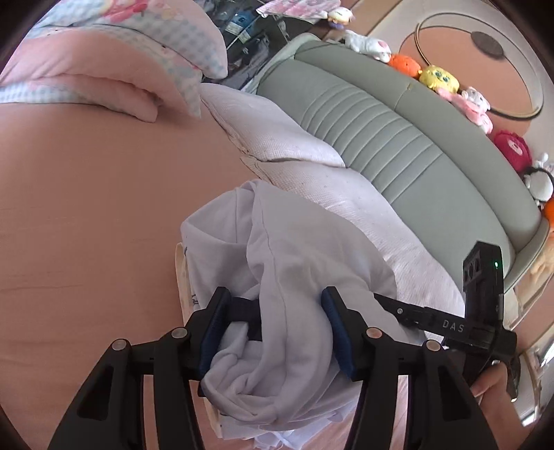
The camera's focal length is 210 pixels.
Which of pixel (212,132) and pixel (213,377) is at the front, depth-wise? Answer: pixel (213,377)
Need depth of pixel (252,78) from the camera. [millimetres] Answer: 965 millimetres
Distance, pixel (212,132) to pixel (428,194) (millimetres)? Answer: 658 millimetres
